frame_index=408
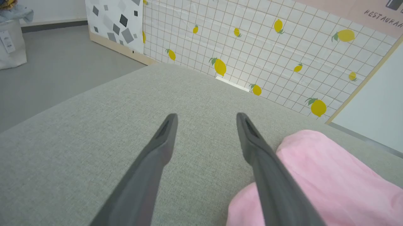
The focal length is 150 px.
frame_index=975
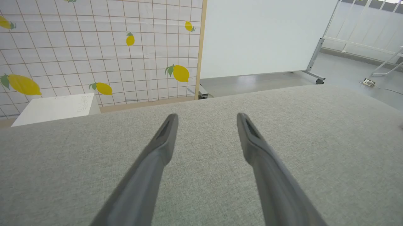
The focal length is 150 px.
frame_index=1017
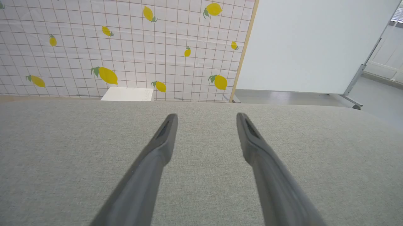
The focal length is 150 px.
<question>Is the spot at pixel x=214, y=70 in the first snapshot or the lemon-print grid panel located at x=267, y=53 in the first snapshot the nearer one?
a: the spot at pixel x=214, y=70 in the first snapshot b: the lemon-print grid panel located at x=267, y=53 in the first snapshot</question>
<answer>b</answer>
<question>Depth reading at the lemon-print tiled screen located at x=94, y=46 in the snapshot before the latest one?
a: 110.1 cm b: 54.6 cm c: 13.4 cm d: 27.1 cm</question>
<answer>b</answer>
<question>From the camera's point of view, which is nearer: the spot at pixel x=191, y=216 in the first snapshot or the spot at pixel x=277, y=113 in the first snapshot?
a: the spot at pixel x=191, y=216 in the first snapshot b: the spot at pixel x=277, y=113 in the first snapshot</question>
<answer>a</answer>
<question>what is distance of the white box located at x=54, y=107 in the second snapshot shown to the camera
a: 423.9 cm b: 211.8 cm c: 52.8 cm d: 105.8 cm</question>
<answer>c</answer>
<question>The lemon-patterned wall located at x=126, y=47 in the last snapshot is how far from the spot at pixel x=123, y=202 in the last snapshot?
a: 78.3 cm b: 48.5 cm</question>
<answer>a</answer>
